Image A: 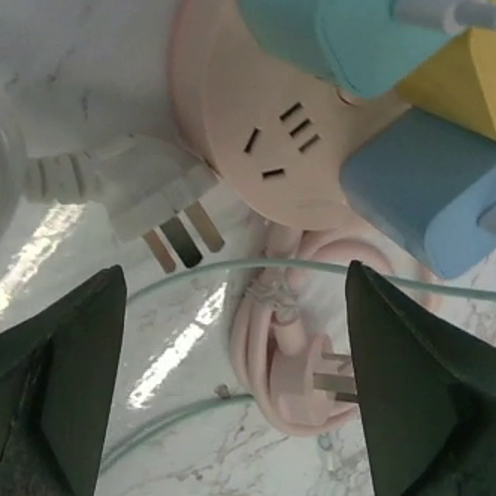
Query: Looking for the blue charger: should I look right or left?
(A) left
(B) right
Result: B
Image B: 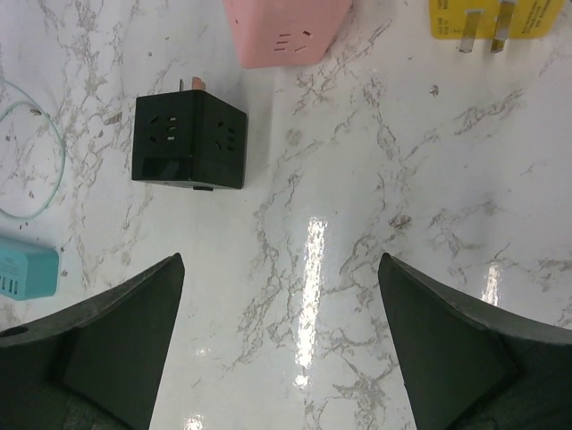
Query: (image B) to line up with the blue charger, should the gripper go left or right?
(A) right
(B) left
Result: B
